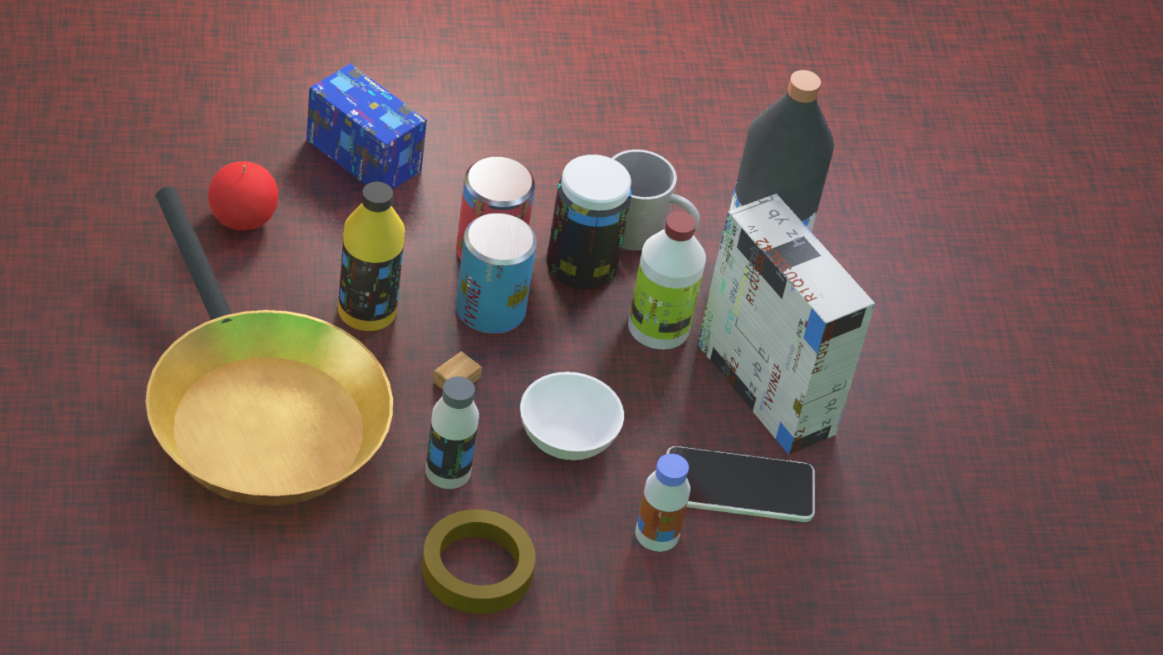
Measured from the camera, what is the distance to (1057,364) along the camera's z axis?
2726 millimetres

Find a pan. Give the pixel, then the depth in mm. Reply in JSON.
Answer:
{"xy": [263, 394], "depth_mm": 2556}

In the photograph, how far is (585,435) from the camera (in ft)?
8.436

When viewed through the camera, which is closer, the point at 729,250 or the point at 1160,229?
the point at 729,250

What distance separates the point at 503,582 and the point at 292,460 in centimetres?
25.5

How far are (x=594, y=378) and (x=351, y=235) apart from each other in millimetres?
282

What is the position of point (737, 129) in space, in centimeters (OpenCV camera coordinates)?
(17.8, -22.6, 291.7)

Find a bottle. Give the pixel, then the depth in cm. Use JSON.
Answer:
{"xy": [667, 284], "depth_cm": 259.9}

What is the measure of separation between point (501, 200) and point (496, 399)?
20.7cm

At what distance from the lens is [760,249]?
2507 millimetres

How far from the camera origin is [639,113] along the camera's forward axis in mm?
2915

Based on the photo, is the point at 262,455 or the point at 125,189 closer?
the point at 262,455

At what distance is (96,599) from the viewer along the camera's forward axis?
236.7 cm

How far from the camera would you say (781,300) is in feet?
8.219

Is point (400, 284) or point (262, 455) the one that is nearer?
point (262, 455)

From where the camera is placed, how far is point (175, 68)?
9.419 feet

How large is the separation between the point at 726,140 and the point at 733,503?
0.536 m

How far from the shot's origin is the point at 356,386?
100.94 inches

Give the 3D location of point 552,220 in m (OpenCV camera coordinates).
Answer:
(-0.030, -0.112, 2.684)
